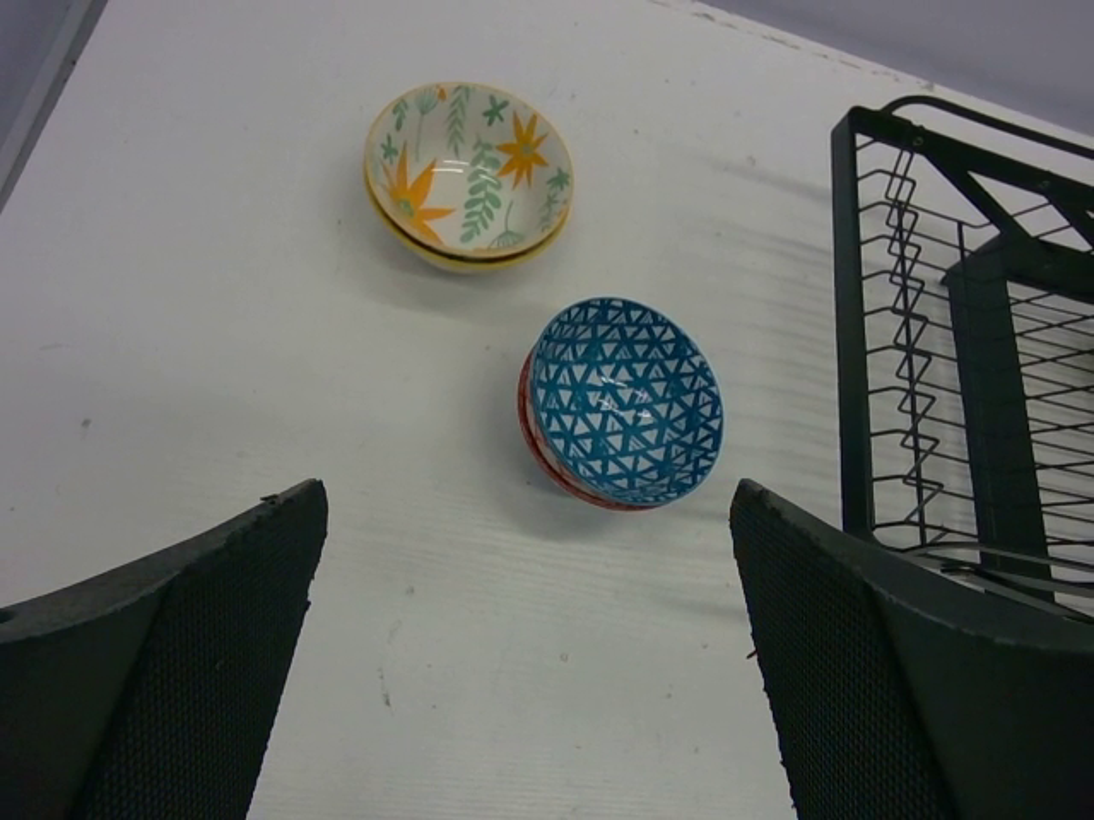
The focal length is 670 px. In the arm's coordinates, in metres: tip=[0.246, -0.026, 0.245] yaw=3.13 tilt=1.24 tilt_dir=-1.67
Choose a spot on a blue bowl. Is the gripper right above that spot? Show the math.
Blue bowl: at (621, 385)
Where the gripper would land: (432, 621)
Error right in the picture ~ 0.102 m
Error up in the picture ~ 0.138 m
Picture right, in the arm's axes = (cos(yaw), sin(yaw)) = (cos(3.13), sin(3.13)) = (-1.000, 0.012)
Picture up, in the arm's axes = (-sin(yaw), cos(yaw)) = (-0.012, -1.000)
Move = error right * picture right + error up * picture up = 0.102 * (-1.000, 0.012) + 0.138 * (-0.012, -1.000) = (-0.104, -0.137) m
New position = tip + move = (0.246, -0.026) + (-0.104, -0.137) = (0.142, -0.163) m
Length of the move = sqrt((-0.104)**2 + (-0.137)**2) = 0.172 m
Lined up (within 0.02 m)? 0.172 >= 0.02, so no
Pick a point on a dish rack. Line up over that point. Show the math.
Dish rack: at (1009, 520)
Where the gripper would land: (432, 621)
Error right in the picture ~ 0.365 m
Error up in the picture ~ 0.066 m
Picture right, in the arm's axes = (cos(yaw), sin(yaw)) = (cos(3.13), sin(3.13)) = (-1.000, 0.012)
Picture up, in the arm's axes = (-sin(yaw), cos(yaw)) = (-0.012, -1.000)
Move = error right * picture right + error up * picture up = 0.365 * (-1.000, 0.012) + 0.066 * (-0.012, -1.000) = (-0.366, -0.062) m
New position = tip + move = (0.246, -0.026) + (-0.366, -0.062) = (-0.120, -0.088) m
Length of the move = sqrt((-0.366)**2 + (-0.062)**2) = 0.371 m
Lined up already (within 0.02 m)? 0.371 >= 0.02, so no
